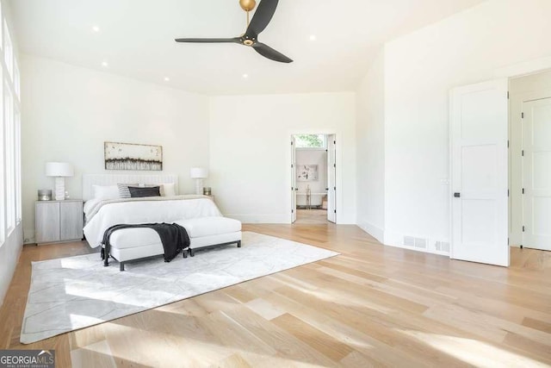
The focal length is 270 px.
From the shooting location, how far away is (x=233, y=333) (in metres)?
1.90

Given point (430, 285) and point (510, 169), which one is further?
point (510, 169)

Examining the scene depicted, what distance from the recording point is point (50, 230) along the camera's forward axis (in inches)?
183

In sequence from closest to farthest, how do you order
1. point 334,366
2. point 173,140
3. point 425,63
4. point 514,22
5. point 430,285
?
point 334,366
point 430,285
point 514,22
point 425,63
point 173,140

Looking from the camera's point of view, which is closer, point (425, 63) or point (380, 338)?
point (380, 338)

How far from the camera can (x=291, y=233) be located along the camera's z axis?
5.64m

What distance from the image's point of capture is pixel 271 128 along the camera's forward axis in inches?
282

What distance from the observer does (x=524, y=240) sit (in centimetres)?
438

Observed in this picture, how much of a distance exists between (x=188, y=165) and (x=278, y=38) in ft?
12.9

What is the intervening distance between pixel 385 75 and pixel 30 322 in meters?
5.33

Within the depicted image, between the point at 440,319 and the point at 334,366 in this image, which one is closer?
the point at 334,366

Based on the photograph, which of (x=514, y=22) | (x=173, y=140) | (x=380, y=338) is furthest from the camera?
(x=173, y=140)

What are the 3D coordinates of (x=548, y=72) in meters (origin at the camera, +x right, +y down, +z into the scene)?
(4.22, -1.71, 4.19)

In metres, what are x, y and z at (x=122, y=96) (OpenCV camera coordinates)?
(-3.31, -1.90, 5.88)

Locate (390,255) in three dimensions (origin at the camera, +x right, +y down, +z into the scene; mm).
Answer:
(1654, 1028, 3908)

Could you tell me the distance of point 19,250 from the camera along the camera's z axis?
3982 millimetres

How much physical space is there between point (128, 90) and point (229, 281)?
5.13 metres

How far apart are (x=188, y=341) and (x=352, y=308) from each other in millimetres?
1309

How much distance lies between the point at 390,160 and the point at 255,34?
2.91m

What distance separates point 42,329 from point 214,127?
5.98 metres

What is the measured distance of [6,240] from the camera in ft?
8.91

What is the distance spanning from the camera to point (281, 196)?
7117 mm

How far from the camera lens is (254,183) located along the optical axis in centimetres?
719
